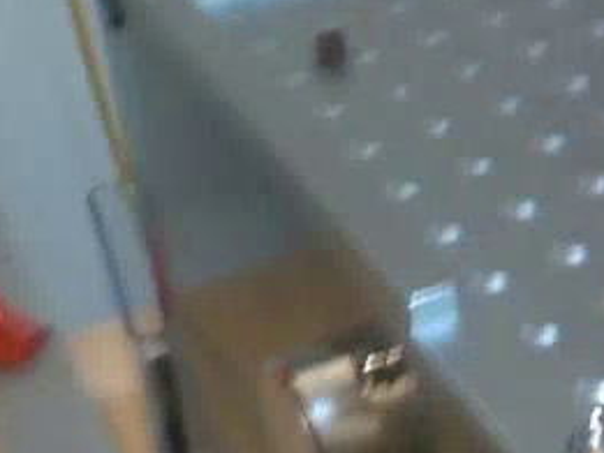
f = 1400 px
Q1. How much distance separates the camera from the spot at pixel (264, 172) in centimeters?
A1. About 32.0 centimetres

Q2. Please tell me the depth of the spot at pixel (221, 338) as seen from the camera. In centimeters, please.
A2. About 41.0 centimetres

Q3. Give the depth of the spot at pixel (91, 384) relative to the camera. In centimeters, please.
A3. About 72.2 centimetres

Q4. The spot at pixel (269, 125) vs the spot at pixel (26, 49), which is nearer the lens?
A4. The spot at pixel (269, 125)

